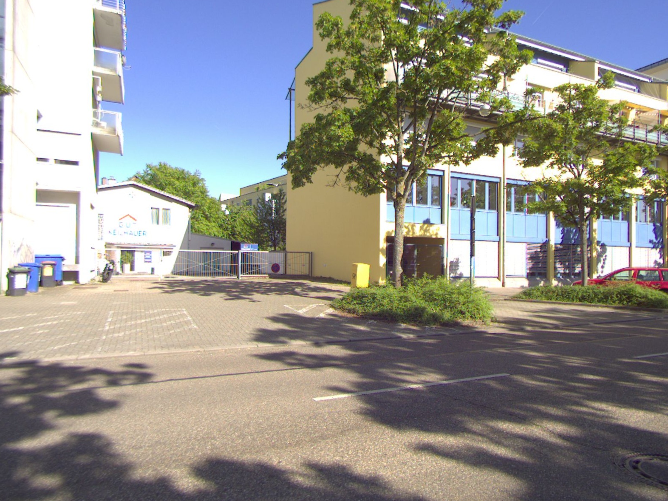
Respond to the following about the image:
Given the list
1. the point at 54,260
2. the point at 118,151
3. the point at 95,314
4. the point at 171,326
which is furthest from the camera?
the point at 118,151

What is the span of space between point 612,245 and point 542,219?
22.5ft

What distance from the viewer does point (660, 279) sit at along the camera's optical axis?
16.7 m

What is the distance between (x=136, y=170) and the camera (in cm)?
4941

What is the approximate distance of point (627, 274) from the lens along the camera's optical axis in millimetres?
17383

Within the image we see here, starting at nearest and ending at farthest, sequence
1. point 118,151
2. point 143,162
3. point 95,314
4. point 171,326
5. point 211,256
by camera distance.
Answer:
1. point 171,326
2. point 95,314
3. point 118,151
4. point 211,256
5. point 143,162

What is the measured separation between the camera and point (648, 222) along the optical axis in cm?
3075

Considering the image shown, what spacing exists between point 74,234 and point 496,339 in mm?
19331

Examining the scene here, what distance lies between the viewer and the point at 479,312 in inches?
458

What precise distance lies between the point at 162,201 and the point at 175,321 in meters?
30.1

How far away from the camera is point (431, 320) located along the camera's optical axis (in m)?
10.9

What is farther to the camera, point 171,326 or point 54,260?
point 54,260

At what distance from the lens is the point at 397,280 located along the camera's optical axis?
12993 mm

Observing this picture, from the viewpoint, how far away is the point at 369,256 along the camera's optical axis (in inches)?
833

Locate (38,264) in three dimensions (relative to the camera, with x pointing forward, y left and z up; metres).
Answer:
(15.59, 11.27, -0.50)

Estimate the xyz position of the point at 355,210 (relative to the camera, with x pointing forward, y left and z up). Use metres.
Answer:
(22.59, -1.14, 2.03)

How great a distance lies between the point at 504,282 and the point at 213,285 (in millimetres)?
16206

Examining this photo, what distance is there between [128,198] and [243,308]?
27948 mm

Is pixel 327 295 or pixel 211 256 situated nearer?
pixel 327 295

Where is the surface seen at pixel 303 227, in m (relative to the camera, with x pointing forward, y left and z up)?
(29.52, 2.20, 1.54)

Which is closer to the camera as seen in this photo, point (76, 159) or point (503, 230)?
point (76, 159)

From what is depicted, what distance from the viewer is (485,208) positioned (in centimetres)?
2393

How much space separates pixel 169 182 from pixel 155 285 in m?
33.5
